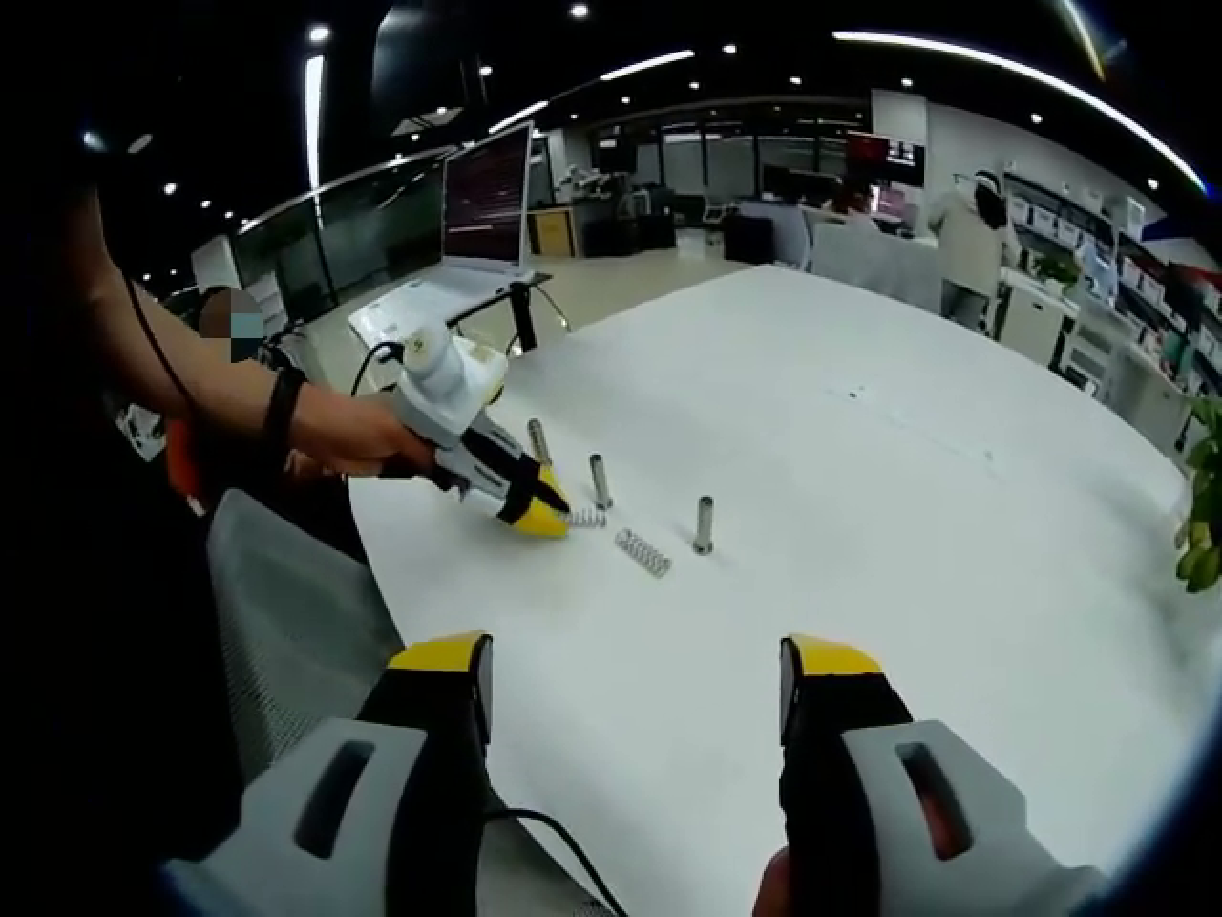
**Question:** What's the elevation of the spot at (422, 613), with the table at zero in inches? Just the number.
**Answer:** 0.0

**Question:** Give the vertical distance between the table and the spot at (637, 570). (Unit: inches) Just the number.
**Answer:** 0.0

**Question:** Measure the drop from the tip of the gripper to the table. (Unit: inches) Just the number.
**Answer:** 5.8

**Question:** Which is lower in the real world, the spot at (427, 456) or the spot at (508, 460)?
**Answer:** spot at (508, 460)

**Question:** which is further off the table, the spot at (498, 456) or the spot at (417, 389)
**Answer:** spot at (417, 389)

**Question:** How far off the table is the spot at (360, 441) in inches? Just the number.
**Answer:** 5.7

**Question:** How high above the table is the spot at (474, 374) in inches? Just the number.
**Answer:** 6.5

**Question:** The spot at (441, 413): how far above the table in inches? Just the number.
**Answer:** 5.9

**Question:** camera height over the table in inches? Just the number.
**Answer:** 10.9

